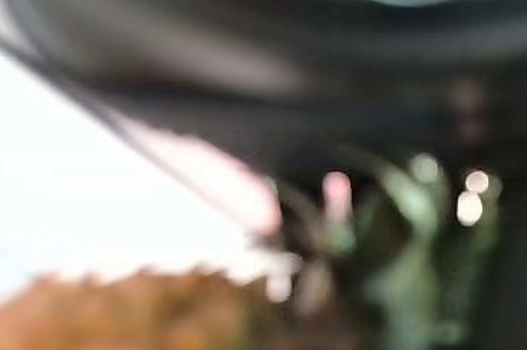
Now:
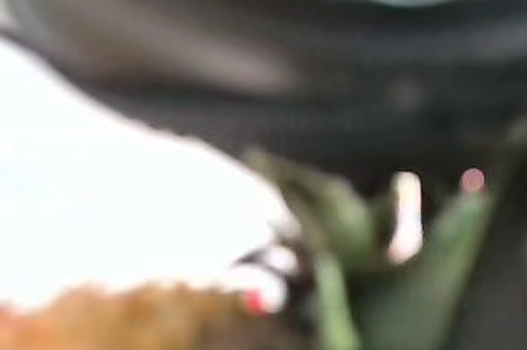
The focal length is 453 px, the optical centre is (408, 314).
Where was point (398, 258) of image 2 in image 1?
moved
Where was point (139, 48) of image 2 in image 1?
on the gripper
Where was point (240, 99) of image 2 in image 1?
on the gripper
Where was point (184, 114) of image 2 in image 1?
on the gripper
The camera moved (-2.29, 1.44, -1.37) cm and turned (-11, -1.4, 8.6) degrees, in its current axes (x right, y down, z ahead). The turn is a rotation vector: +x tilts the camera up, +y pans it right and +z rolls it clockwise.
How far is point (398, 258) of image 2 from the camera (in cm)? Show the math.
Same point in image 1: it moved, so can't triangulate
Estimated depth ≈ 8.6 cm
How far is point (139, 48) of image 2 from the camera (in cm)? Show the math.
Same point in image 1: it moves with the camera, so can't triangulate
Estimated depth ≈ 4.7 cm
